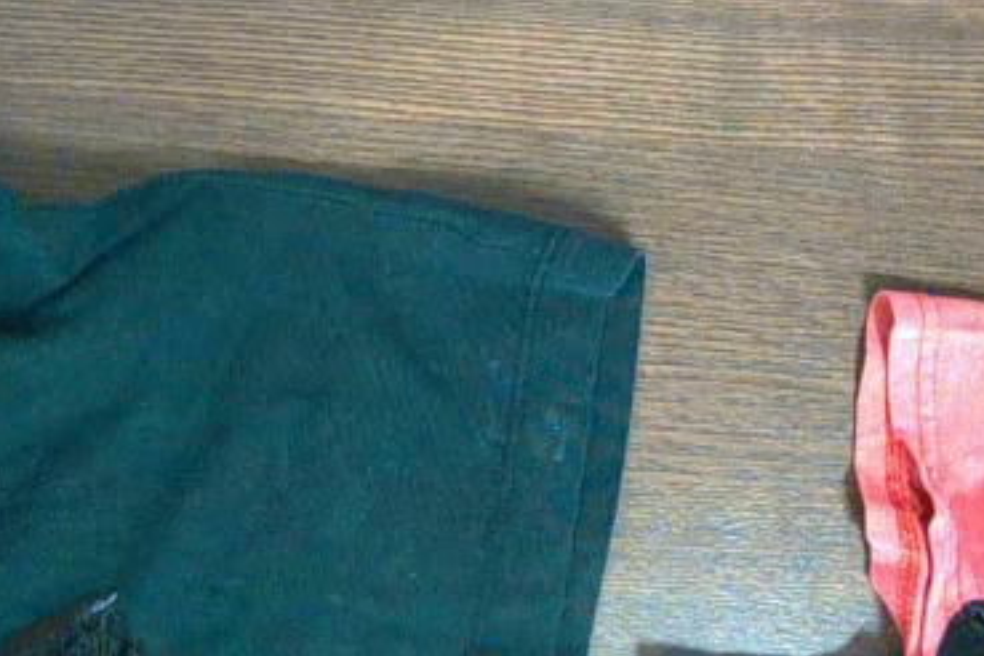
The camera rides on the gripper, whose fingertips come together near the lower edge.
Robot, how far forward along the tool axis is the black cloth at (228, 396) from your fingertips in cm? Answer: 14.5 centimeters
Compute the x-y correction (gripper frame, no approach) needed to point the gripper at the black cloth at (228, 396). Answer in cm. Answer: Left 8.9 centimeters; down 5.0 centimeters
